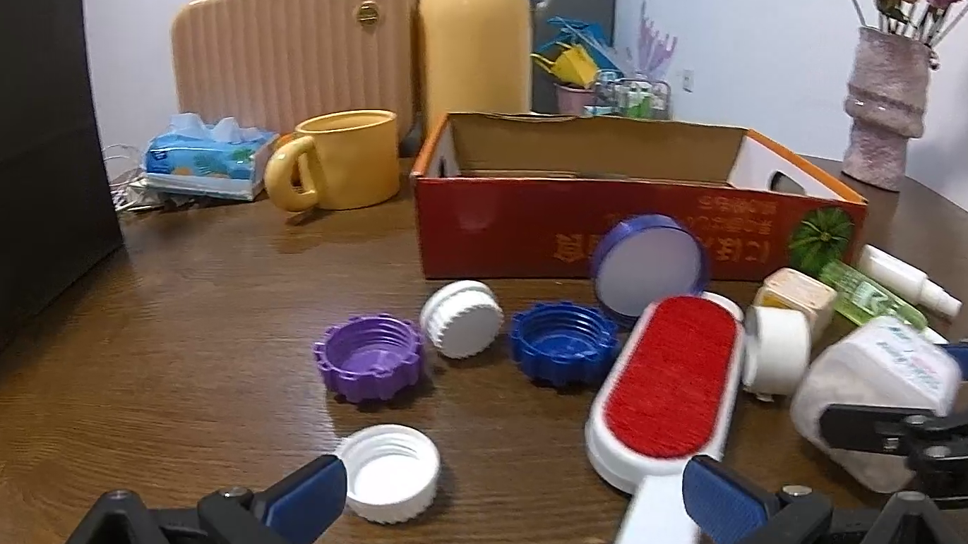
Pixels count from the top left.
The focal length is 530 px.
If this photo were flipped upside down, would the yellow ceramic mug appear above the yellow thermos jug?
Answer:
yes
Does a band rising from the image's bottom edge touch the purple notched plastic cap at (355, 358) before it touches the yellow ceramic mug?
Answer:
yes
